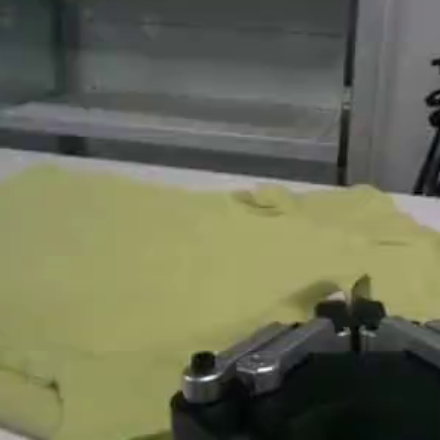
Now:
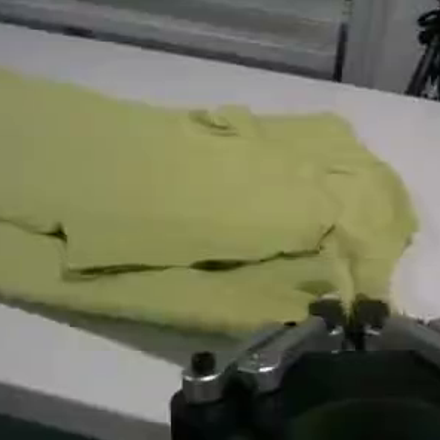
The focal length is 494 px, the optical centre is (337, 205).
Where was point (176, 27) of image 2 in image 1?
[165, 126]
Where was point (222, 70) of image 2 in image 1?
[198, 180]
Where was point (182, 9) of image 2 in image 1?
[175, 107]
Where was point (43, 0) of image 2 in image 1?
[30, 108]
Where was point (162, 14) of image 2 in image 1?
[153, 113]
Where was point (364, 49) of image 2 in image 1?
[371, 133]
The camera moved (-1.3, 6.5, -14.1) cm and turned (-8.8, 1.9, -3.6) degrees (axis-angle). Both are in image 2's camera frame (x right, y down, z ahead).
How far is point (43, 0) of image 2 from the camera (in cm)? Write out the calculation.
Match in image 1: (30, 108)
Lens distortion: small
Corrected for the turn = (30, 108) rotated by (8.8, -1.9, 3.6) degrees = (1, 2)
Shift in x = 1 − 43 = -42 px
Pixels from centre = 1 − 337 = -336 px
Depth = (focal length × move right − pixels from centre × move ahead) / shift = (494 × (-1.3) − (-336) × (-14.1)) / (-42) = (-642.2 − 4737.6) / (-42) = -5379.8 / (-42) = 128.1 cm
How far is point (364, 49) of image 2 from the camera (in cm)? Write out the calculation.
Match in image 1: (371, 133)
Lens distortion: small
Corrected for the turn = (371, 133) rotated by (8.8, -1.9, 3.6) degrees = (362, 55)
Shift in y = 55 − 49 = 6 px, too small to triangulate
Depth by eye ≈ 157.5 cm
